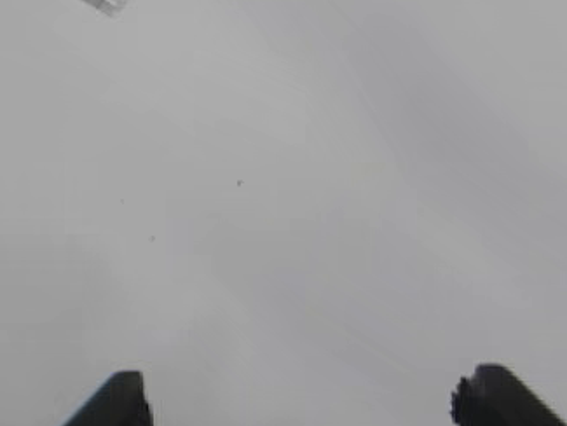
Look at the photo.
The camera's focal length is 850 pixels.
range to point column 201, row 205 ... 306 mm.
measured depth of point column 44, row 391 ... 324 mm.
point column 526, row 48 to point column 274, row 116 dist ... 88 mm.
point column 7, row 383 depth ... 325 mm.
